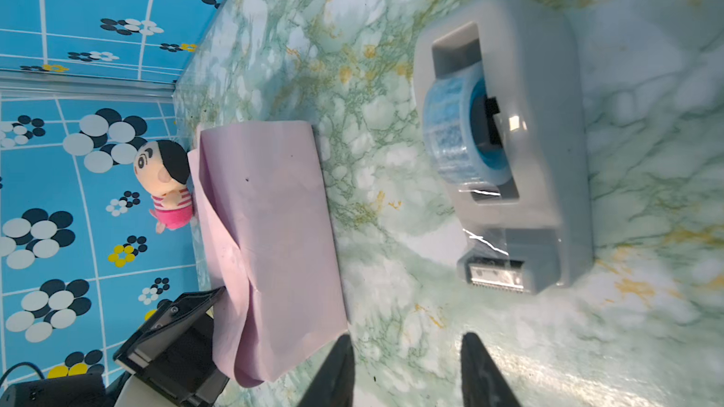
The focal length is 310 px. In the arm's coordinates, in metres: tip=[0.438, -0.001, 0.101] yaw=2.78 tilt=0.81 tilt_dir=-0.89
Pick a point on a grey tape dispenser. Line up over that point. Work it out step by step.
Grey tape dispenser: at (496, 60)
Going straight down, the gripper lands at: (479, 295)
Offset right in the image ≈ 0.010 m
Offset up in the image ≈ 0.087 m
Image right, in the arm's axes = (cos(yaw), sin(yaw)) = (cos(2.78), sin(2.78)) = (-0.935, 0.354)
Image up, in the arm's axes = (-sin(yaw), cos(yaw)) = (-0.354, -0.935)
Move = offset right × image right + offset up × image up = 0.010 × (-0.935, 0.354) + 0.087 × (-0.354, -0.935) = (-0.040, -0.078) m
Target = tip + move = (0.438, -0.001) + (-0.040, -0.078) = (0.398, -0.079) m
Length of the move = √((-0.040)² + (-0.078)²) = 0.088 m
Lined up before moving (within 0.02 m)? 0.088 ≥ 0.02, so no
